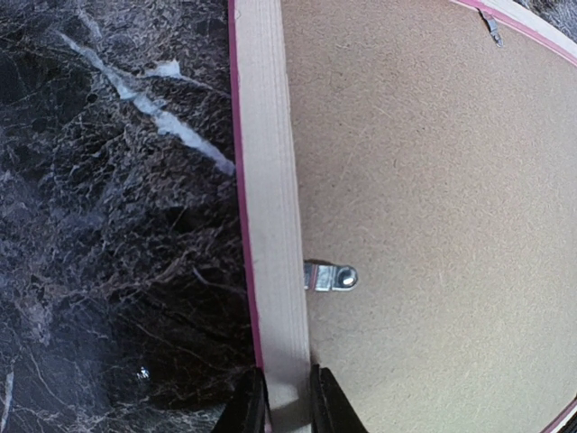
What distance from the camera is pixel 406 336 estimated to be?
0.377 ft

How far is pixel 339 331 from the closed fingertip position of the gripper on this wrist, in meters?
0.028

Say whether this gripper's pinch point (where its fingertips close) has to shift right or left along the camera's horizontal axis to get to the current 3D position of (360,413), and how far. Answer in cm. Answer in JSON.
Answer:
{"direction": "right", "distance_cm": 3.2}

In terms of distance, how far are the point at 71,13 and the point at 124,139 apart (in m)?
0.058

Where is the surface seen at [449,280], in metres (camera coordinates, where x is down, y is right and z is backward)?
(0.027, 0.073, -0.119)

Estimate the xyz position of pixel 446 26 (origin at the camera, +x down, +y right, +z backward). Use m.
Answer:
(-0.093, 0.081, -0.115)

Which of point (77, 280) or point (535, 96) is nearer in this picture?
point (77, 280)

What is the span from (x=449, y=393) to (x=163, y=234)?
15.2 centimetres

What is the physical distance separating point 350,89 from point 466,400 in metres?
0.167

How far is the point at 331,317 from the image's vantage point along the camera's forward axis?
0.108 m

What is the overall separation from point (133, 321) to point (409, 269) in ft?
0.340

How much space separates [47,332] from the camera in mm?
84

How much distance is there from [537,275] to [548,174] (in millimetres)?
60

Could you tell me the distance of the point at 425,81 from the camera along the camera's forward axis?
0.113 metres

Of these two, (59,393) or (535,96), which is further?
(535,96)

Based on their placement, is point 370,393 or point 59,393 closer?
point 59,393

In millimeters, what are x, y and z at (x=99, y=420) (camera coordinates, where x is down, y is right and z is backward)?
(81, -72, -90)

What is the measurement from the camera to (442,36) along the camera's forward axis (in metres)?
0.115

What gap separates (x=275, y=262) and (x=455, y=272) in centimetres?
8.2

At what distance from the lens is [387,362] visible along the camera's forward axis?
0.373ft

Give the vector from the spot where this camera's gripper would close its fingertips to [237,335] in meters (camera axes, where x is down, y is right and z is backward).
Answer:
(-0.013, -0.017, -0.009)

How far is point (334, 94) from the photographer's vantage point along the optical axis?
104 mm

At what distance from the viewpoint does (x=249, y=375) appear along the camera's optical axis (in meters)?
0.085

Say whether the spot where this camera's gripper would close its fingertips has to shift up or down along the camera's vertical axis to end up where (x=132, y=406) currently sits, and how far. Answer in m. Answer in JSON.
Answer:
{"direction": "down", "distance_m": 0.018}

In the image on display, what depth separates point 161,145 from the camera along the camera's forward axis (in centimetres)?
9.2
